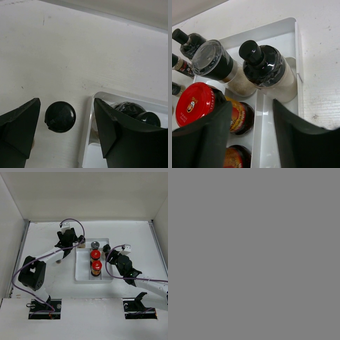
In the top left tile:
Tell me the distance from the viewpoint to the black-capped jar located at [60, 116]. Answer: 17.9 cm
Estimate the left/right move needed to align the gripper with the black-capped jar located at [60, 116]. Answer: left: 0.9 cm
